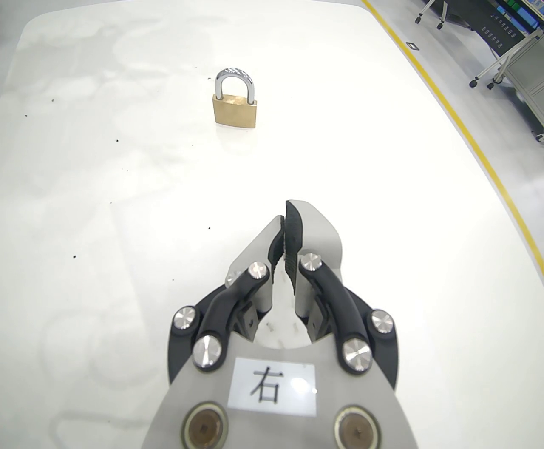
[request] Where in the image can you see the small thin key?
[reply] I can't find the small thin key in this picture.
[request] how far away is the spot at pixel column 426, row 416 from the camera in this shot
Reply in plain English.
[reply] Relative to the camera, the spot at pixel column 426, row 416 sits at a depth of 5.9 inches.
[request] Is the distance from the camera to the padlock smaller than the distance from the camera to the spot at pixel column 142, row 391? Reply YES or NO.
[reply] NO
